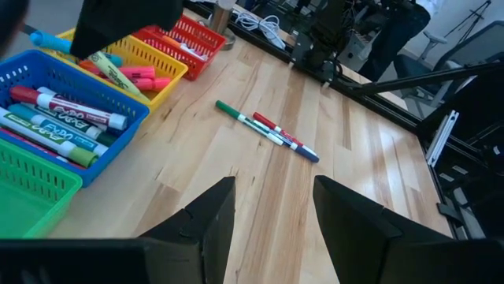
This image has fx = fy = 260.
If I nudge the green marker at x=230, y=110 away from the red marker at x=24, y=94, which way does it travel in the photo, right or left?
right

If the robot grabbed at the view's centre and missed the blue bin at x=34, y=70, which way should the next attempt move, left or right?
left

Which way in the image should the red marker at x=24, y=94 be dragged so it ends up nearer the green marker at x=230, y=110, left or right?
right

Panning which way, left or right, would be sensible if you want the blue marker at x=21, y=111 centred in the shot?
left

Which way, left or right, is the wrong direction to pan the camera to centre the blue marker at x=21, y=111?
right

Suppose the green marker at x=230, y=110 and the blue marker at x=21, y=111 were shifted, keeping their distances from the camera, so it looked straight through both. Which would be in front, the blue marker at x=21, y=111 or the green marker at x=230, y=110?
the blue marker

